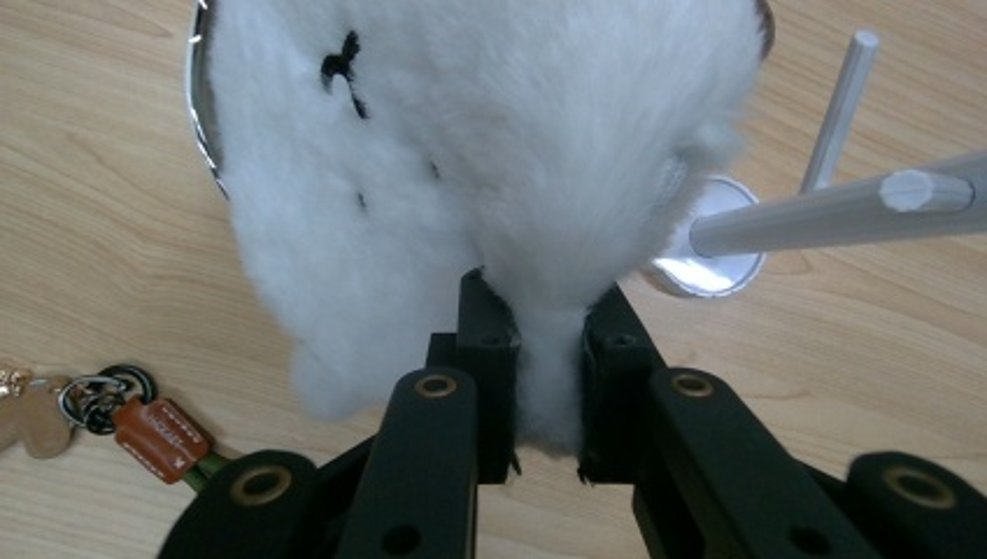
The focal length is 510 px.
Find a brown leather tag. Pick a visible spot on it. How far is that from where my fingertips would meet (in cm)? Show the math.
Where the fingertips would meet: pixel (532, 308), depth: about 11.2 cm
Brown leather tag: pixel (159, 434), depth: about 21.4 cm
Ahead = object depth - fingertip depth = 21.4 - 11.2 = 10.2 cm
Right of the fingertips: about -15.1 cm
Down from the fingertips: about 6.0 cm
Total distance = sqrt(ahead^2 + right^2 + down^2) = sqrt(10.2^2 + (-15.1)^2 + 6.0^2) = 19.2 cm
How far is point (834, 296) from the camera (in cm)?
26.1
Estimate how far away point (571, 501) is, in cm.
24.5
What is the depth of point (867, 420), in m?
0.263
